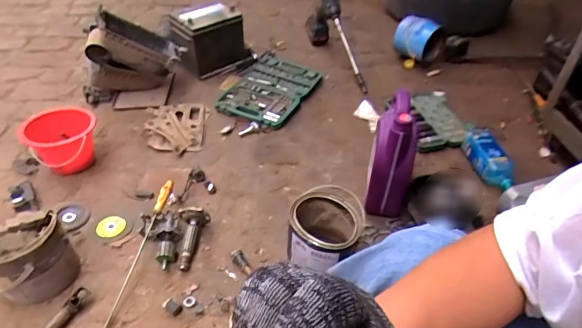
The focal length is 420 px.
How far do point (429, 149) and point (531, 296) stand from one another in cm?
94.8

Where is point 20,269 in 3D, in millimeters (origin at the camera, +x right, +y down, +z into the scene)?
(-502, 196, 800)

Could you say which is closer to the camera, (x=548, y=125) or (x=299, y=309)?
(x=299, y=309)

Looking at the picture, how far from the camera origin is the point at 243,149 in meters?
1.21

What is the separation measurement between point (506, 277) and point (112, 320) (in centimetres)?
76.3

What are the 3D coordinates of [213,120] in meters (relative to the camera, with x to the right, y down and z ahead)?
(-0.237, -0.134, 1.320)

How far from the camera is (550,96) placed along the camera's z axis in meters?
1.27

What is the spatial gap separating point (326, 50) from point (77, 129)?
2.999 feet

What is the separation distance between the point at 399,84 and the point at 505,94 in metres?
0.39

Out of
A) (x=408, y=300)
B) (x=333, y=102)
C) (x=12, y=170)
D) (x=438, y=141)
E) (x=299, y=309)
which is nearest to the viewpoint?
(x=299, y=309)

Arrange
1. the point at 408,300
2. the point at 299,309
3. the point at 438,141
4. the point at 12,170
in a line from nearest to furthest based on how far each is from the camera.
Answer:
the point at 299,309
the point at 408,300
the point at 12,170
the point at 438,141

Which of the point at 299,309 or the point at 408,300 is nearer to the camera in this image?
the point at 299,309

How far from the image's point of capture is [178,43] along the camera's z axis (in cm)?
135.6

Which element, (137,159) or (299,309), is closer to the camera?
(299,309)

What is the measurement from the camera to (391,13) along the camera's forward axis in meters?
1.74

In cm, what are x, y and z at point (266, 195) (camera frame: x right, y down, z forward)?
(-6.3, 8.3, 110.5)

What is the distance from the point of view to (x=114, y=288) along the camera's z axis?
0.89 metres

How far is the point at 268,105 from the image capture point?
1331mm

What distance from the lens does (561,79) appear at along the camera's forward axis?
1233 millimetres

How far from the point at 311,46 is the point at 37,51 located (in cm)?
96.8

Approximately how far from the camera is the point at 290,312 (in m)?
0.16

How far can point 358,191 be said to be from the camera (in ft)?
3.66

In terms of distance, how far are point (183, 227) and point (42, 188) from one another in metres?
0.42
